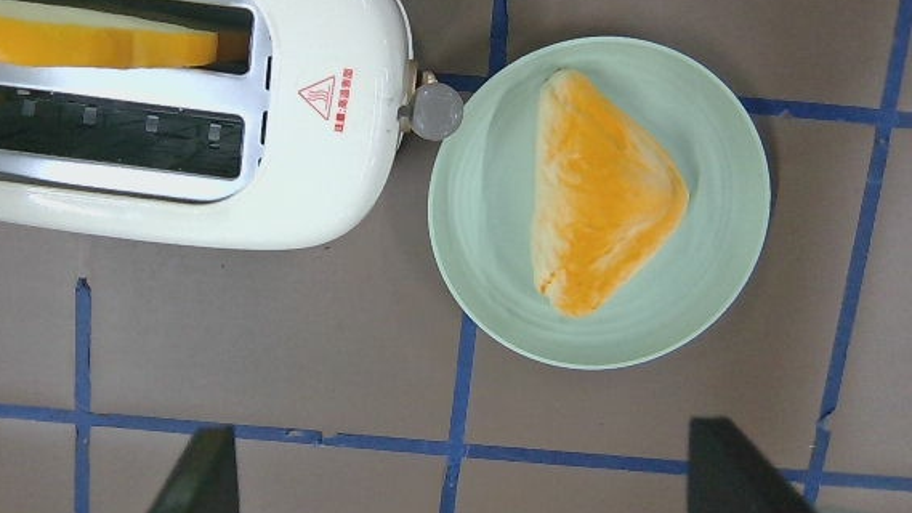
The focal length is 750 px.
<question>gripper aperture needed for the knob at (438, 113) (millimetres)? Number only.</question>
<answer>22</answer>
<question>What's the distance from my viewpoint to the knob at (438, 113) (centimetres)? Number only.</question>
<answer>31.3</answer>
